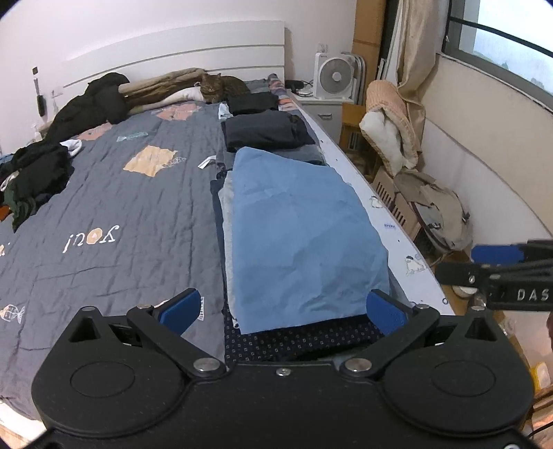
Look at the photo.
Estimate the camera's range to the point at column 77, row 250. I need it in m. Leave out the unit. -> 0.476
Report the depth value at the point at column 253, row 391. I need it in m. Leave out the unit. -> 0.053
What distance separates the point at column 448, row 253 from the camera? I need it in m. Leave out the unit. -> 1.013
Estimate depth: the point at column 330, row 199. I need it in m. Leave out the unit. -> 0.440
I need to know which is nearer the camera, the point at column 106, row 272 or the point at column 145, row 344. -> point at column 145, row 344
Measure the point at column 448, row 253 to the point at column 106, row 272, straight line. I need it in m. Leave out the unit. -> 1.268
